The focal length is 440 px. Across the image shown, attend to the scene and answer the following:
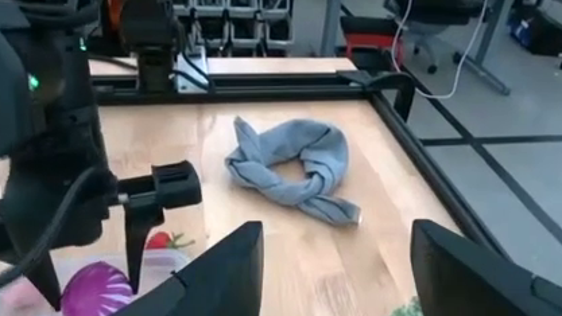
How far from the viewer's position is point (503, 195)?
6.435 feet

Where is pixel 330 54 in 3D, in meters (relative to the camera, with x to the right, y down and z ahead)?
(0.330, -0.681, 2.869)

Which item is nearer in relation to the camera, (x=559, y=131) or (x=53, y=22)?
(x=53, y=22)

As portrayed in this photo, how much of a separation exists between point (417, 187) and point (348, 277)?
0.194m

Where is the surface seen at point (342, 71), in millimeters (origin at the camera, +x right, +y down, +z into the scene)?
(118, -163, 826)

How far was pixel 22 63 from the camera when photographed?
0.685ft

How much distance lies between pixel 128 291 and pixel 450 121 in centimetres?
245.1

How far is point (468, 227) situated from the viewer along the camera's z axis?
50.6 centimetres

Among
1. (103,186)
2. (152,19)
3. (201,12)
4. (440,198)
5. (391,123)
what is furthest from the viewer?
(201,12)

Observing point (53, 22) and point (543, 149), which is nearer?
point (53, 22)

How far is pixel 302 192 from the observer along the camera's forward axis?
519 millimetres

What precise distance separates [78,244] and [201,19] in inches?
88.09

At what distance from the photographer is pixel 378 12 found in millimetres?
3665

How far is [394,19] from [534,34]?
1.446 m

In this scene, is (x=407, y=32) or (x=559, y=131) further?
(x=407, y=32)

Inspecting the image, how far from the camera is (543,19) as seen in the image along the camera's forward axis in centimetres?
349.7

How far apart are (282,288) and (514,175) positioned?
202.5 cm

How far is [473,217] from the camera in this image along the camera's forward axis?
513 millimetres

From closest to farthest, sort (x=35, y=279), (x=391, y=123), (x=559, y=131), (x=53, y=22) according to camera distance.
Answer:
(x=53, y=22) → (x=35, y=279) → (x=391, y=123) → (x=559, y=131)

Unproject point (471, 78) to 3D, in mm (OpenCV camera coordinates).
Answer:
(1350, -564, 3052)

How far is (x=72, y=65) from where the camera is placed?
278 mm

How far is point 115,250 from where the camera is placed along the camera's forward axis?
45.7 centimetres

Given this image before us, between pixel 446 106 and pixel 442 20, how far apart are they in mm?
697
